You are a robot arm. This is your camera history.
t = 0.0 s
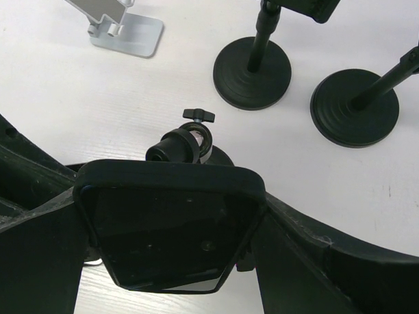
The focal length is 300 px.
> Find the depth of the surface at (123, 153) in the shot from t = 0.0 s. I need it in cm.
42.6 cm
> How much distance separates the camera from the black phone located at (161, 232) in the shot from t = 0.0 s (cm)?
12.0 cm
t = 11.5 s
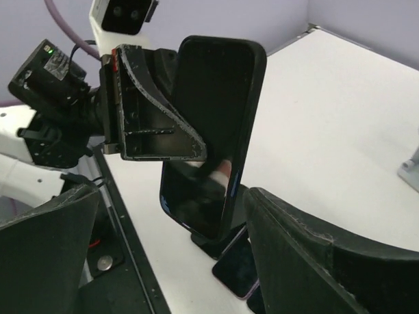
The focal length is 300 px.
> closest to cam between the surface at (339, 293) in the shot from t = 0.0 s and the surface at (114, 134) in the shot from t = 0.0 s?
the surface at (339, 293) in the shot from t = 0.0 s
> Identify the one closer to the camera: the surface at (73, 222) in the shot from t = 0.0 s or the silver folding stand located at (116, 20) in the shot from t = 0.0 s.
the surface at (73, 222) in the shot from t = 0.0 s
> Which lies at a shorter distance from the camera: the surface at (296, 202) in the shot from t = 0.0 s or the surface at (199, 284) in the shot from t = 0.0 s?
the surface at (199, 284) in the shot from t = 0.0 s
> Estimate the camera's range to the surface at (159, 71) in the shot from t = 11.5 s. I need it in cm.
26.4 cm
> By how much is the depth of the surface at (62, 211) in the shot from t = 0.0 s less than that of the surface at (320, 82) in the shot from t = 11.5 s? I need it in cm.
63.3 cm
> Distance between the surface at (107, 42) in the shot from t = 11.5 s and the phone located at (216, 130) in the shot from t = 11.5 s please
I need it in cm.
14.0 cm
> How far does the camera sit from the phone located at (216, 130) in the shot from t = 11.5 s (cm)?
21.1 cm
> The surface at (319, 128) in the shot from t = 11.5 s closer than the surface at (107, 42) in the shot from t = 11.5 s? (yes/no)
no
